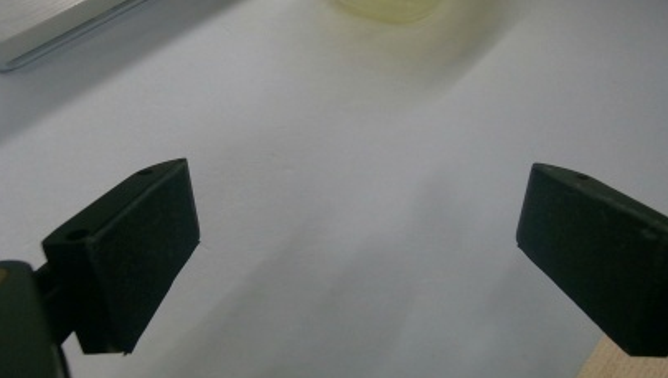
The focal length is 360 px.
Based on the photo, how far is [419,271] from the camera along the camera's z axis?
5.08 inches

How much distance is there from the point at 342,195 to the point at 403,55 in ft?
0.284

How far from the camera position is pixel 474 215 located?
139 mm

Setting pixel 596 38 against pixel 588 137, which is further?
pixel 596 38

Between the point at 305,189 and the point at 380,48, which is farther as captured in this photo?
the point at 380,48

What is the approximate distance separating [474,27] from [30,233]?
0.744 feet

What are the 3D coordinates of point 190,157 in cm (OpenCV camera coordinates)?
(-6.2, -1.4, 15.3)

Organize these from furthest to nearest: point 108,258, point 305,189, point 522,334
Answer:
1. point 305,189
2. point 522,334
3. point 108,258

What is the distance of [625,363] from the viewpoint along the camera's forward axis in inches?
4.47

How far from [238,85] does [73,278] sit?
12.9 cm

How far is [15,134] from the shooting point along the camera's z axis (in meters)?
0.161

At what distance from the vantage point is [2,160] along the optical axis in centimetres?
15.4

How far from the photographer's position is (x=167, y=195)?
83 millimetres

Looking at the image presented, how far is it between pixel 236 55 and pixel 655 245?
179mm

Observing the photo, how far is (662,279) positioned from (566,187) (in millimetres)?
23

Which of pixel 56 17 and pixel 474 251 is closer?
pixel 474 251

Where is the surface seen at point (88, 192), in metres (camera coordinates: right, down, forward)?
(-0.101, 0.001, 0.146)

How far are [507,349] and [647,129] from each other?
122 mm

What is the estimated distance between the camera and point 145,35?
0.192 meters

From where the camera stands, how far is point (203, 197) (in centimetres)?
14.4

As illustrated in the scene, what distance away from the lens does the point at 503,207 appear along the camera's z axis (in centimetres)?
14.1

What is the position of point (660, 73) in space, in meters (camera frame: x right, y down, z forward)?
(0.160, -0.057, 0.174)

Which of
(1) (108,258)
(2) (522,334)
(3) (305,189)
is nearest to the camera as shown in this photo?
(1) (108,258)
